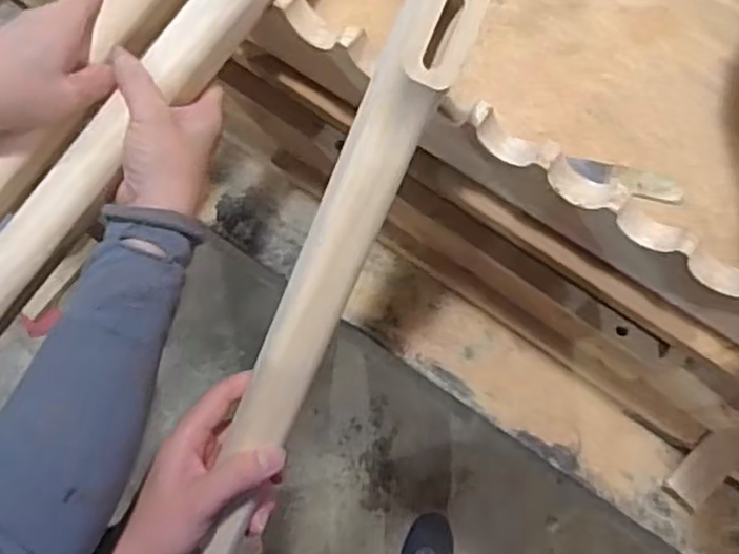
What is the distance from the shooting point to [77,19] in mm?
444

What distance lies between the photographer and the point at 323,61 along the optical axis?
51.3cm

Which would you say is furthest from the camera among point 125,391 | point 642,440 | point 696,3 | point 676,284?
point 642,440

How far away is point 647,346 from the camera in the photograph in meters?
0.579

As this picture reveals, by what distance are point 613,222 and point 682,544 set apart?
1.079 ft

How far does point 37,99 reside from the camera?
1.369 feet

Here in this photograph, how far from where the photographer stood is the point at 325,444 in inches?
53.84

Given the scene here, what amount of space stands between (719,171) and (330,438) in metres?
0.995

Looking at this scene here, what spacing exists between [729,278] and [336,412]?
1010mm

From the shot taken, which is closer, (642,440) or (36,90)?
(36,90)

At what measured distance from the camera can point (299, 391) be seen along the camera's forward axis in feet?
1.387

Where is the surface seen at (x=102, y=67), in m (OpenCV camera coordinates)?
(-0.161, -0.126, 0.450)

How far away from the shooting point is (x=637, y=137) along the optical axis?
509 millimetres

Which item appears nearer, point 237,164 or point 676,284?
point 676,284

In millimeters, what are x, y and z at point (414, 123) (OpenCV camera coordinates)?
(24, -80, 387)

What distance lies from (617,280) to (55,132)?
1.240 feet

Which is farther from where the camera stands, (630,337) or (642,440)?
(642,440)

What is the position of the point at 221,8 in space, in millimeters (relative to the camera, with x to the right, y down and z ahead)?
(-92, -166, 462)

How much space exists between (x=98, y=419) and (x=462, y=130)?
11.00 inches

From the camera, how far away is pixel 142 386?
411 mm

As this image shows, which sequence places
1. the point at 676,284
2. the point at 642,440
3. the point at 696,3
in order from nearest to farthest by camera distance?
the point at 676,284 → the point at 696,3 → the point at 642,440

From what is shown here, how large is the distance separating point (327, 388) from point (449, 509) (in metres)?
0.317

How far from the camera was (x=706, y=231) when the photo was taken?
1.631 ft
